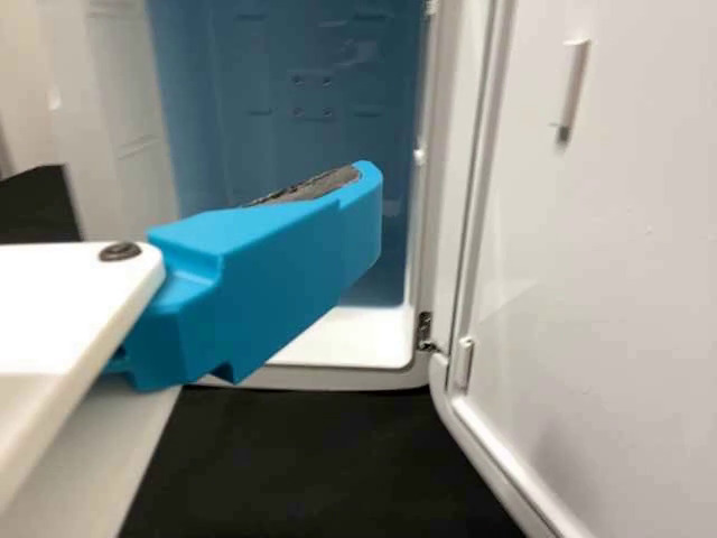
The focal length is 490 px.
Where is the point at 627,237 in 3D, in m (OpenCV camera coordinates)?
(0.109, -0.013, 0.196)

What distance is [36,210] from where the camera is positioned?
0.809 m

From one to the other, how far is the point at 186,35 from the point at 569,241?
15.85 inches

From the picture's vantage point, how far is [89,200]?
33.5 cm

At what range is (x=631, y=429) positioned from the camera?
20.8cm

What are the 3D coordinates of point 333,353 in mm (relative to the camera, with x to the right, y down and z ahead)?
(-17, 68, 398)

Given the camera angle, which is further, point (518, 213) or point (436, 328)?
point (436, 328)

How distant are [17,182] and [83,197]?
2.556ft

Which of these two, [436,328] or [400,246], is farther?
[400,246]

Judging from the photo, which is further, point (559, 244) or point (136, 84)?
point (136, 84)

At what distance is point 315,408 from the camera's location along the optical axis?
0.379 meters

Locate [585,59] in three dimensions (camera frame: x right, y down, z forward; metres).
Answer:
(0.095, -0.086, 0.202)

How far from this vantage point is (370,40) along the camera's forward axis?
18.34 inches

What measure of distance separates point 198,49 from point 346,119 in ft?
0.506

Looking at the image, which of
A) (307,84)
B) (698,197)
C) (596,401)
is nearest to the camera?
(698,197)

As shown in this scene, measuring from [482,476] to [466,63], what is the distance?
10.04 inches

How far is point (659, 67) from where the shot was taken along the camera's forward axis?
17.4 cm

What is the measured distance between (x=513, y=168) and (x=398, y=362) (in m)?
0.190

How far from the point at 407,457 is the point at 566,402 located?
0.433 ft

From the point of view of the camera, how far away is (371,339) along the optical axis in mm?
414

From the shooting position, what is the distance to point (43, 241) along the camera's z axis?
27.09 inches

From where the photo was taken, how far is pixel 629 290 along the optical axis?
0.652 feet

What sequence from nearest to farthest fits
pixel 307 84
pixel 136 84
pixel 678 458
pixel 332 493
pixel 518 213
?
pixel 678 458 < pixel 518 213 < pixel 332 493 < pixel 136 84 < pixel 307 84
